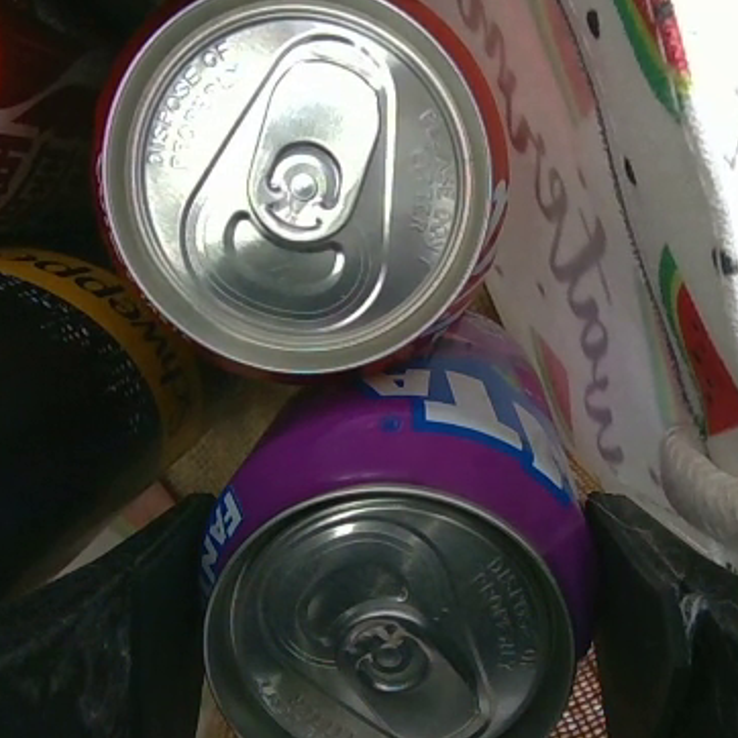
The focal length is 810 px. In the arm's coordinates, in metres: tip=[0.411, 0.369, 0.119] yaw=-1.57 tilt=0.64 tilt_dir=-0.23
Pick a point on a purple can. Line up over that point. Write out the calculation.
Purple can: at (398, 628)
Where the gripper would land: (405, 505)
Error right in the picture ≈ -0.007 m
Error up in the picture ≈ 0.001 m
Picture right, in the arm's axes = (cos(yaw), sin(yaw)) = (cos(-1.57), sin(-1.57)) = (0.001, -1.000)
Picture up, in the arm's axes = (-sin(yaw), cos(yaw)) = (1.000, 0.001)
Move = error right · picture right + error up · picture up = -0.007 · (0.001, -1.000) + 0.001 · (1.000, 0.001) = (0.001, 0.007) m
Target = tip + move = (0.411, 0.369) + (0.001, 0.007) = (0.412, 0.376) m
Distance to move = √(0.001² + 0.007²) = 0.007 m
Lined up to begin with (within 0.02 m)? 0.007 < 0.02, so yes
